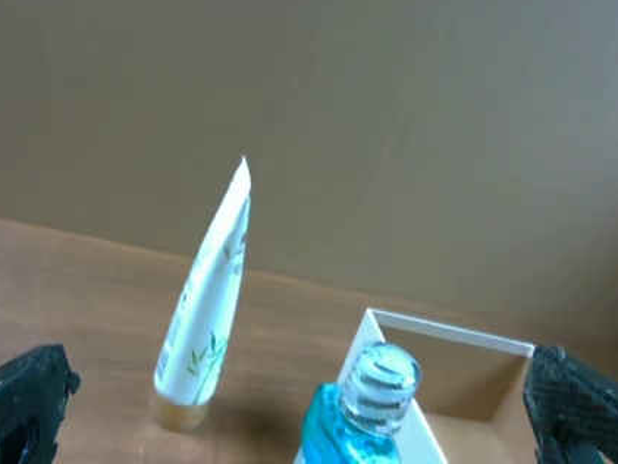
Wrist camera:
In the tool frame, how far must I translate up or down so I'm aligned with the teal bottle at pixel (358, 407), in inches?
down: 4.4 inches
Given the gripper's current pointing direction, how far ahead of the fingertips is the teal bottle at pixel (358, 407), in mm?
86 millimeters
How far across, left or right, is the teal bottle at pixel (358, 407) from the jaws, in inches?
right: 1.1 inches
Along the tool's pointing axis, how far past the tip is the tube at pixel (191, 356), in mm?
189 millimeters
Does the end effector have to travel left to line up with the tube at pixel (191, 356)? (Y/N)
Y
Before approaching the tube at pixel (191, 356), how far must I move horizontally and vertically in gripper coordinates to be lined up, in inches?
left: 3.1 inches, then down: 7.1 inches
